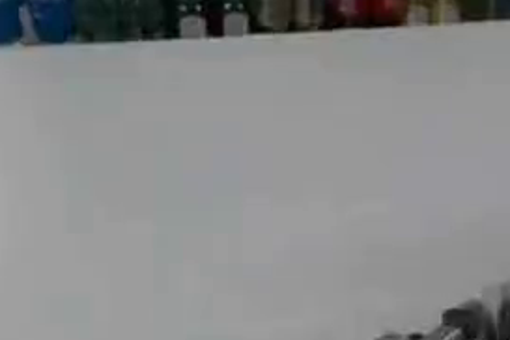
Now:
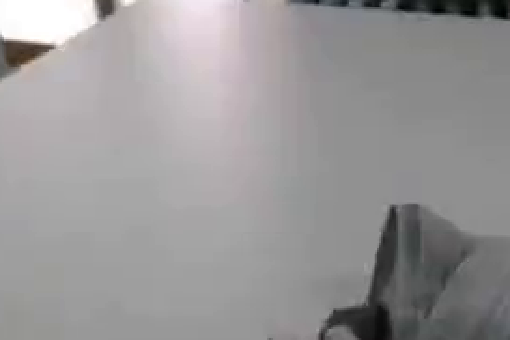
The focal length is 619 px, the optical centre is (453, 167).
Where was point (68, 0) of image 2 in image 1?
out of view
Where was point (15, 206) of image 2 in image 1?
out of view
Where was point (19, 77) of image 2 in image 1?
out of view
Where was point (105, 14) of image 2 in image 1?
out of view
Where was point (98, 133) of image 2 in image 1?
out of view
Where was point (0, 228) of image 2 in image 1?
out of view
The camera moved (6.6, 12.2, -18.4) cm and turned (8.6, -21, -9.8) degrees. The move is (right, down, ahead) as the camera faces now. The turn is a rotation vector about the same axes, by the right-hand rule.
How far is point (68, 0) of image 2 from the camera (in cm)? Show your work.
Same point in image 1: out of view, so can't triangulate
Estimated depth ≈ 195.4 cm
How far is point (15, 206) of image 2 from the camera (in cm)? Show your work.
Same point in image 1: out of view, so can't triangulate
Estimated depth ≈ 28.1 cm
